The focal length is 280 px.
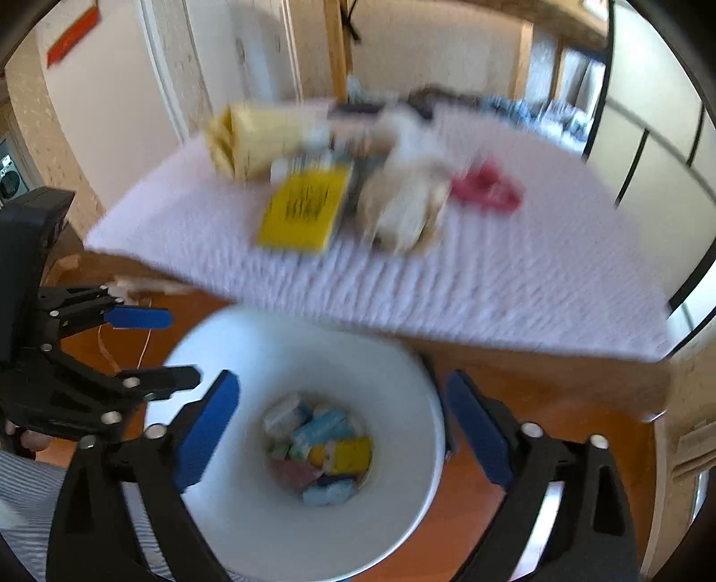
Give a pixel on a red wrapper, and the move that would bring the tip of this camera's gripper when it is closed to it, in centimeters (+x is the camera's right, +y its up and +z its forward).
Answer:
(487,188), offset (11.5, 13.1, 6.2)

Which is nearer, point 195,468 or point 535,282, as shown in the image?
point 195,468

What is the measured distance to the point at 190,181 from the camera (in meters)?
0.264

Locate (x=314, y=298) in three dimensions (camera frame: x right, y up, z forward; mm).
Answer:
(-17, 3, 154)

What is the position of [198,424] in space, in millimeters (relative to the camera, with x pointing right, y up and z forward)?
(-49, -40, 76)

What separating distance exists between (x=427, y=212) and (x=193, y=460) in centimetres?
15.8

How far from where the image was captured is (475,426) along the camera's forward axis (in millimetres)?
86

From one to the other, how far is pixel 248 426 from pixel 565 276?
1.334 ft

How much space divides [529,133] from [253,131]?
0.387 meters

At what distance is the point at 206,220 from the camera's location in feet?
0.697

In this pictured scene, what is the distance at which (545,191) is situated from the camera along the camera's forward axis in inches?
7.87

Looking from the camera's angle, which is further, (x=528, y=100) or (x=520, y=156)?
(x=528, y=100)

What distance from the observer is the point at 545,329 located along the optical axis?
127mm

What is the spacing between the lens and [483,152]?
0.244 meters

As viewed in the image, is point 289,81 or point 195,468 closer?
point 195,468

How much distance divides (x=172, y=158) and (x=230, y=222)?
265mm

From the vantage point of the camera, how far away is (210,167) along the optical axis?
0.277 meters

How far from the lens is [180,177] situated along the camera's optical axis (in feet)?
0.904
